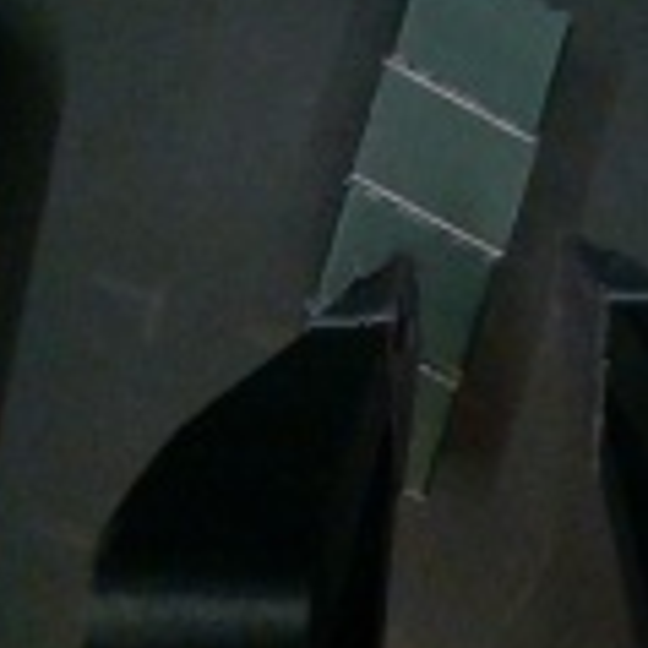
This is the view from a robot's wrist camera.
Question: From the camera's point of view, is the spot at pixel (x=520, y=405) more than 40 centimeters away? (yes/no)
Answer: No.

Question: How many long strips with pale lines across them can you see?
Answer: There is one strip.

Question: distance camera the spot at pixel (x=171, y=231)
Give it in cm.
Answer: Approx. 22.8 centimeters.

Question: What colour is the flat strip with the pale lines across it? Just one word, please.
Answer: Green

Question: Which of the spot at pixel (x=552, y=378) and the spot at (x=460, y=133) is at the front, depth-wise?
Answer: The spot at (x=460, y=133).

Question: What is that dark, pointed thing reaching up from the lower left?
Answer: A gripper finger

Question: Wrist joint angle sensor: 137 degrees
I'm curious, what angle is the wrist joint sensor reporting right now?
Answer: 137 degrees

